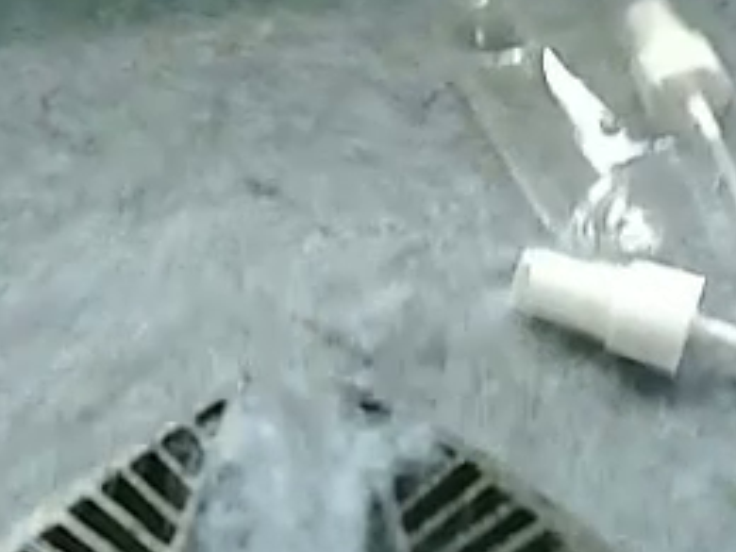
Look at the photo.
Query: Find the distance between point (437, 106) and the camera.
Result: 0.352 meters
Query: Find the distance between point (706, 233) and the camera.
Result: 0.326 meters
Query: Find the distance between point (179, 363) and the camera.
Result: 0.295 meters
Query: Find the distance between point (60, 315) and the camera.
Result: 0.301 meters
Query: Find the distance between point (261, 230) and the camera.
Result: 0.321 meters
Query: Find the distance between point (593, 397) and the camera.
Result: 0.294 meters
